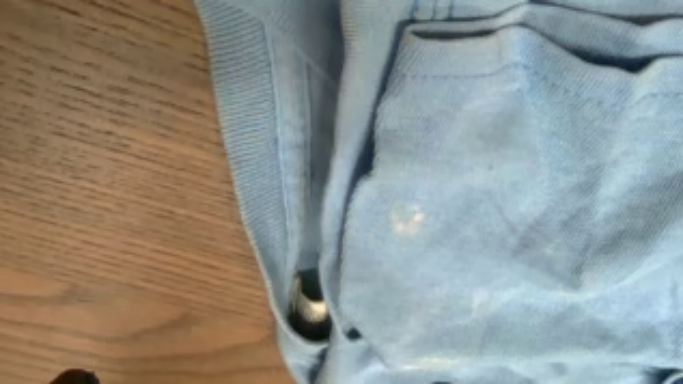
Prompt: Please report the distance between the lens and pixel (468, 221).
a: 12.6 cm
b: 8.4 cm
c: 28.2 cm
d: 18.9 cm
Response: d

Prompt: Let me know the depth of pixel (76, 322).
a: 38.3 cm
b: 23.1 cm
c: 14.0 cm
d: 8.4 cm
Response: b

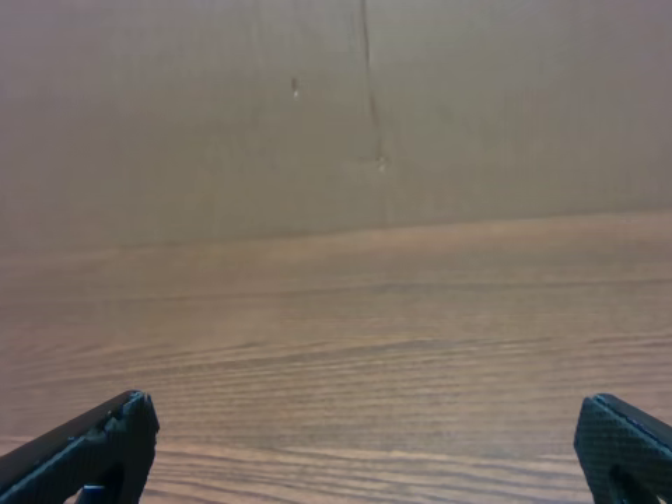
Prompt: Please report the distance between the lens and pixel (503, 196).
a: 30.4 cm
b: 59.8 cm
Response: b

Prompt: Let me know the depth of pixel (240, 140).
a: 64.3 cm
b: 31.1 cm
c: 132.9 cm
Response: a

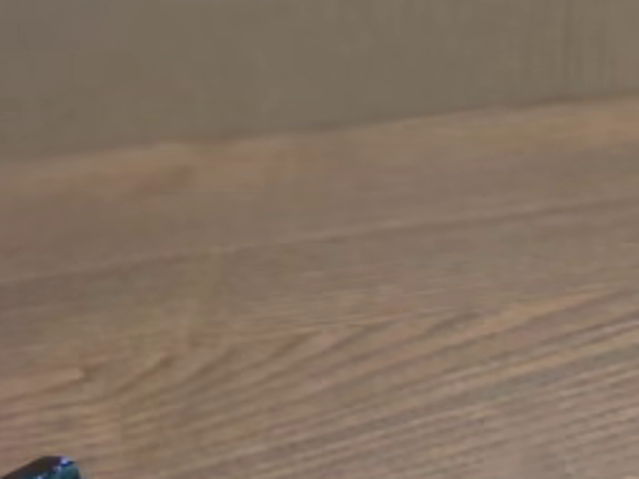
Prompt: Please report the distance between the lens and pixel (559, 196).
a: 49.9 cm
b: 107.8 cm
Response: a

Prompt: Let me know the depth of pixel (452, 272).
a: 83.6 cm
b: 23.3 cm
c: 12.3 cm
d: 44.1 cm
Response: d

